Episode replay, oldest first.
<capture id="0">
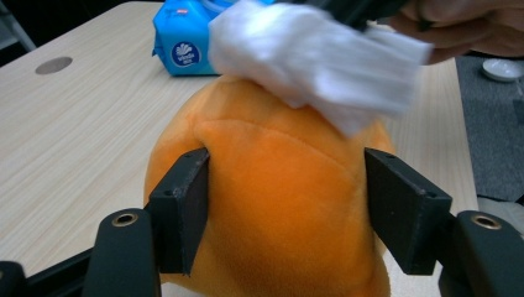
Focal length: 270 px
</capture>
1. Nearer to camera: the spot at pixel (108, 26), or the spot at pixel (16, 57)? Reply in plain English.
From the camera's viewpoint, the closer of the spot at pixel (108, 26) and the spot at pixel (16, 57) is the spot at pixel (108, 26).
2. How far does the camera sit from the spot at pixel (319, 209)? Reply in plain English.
The spot at pixel (319, 209) lies at roughly 8.0 cm from the camera.
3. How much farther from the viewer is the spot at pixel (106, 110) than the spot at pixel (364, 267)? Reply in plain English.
Subtracting the depth of the spot at pixel (364, 267) from that of the spot at pixel (106, 110) gives 21.4 cm.
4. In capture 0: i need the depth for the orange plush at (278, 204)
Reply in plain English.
The image puts the orange plush at (278, 204) at a depth of 8.0 cm.
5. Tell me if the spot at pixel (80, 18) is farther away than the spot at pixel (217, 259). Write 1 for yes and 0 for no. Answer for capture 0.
1
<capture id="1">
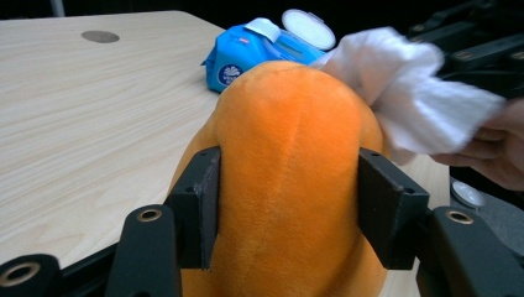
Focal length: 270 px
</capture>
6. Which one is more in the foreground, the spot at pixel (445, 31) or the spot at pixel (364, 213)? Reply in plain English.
In the comparison between the spot at pixel (445, 31) and the spot at pixel (364, 213), the closer to the camera is the spot at pixel (364, 213).
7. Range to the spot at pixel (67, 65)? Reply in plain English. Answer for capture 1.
The camera's distance to the spot at pixel (67, 65) comes out to 31.8 cm.
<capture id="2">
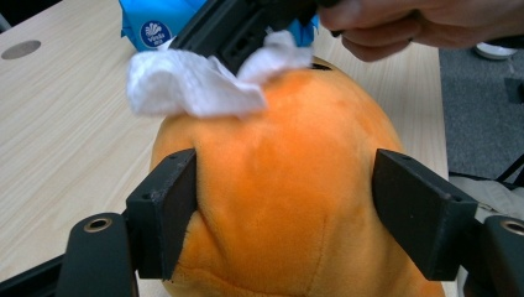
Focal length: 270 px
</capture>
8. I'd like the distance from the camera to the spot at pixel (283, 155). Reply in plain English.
The distance from the camera to the spot at pixel (283, 155) is 9.8 cm.
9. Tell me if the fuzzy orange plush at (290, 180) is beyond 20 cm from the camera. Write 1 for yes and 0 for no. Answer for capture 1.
0
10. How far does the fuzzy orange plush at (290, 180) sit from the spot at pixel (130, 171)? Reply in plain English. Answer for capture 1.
The fuzzy orange plush at (290, 180) lies at a distance from the spot at pixel (130, 171) of about 18.1 cm.
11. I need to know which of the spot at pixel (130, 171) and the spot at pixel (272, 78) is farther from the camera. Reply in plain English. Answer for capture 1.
Of the spot at pixel (130, 171) and the spot at pixel (272, 78), the one sitting further away is the spot at pixel (130, 171).
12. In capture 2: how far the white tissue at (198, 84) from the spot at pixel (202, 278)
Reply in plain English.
In the real scene, the white tissue at (198, 84) and the spot at pixel (202, 278) are separated by 6.8 cm, point to point.
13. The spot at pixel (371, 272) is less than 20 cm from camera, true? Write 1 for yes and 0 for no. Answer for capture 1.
1
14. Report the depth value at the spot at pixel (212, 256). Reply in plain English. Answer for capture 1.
Seen from the camera, the spot at pixel (212, 256) lies at a depth of 8.5 cm.
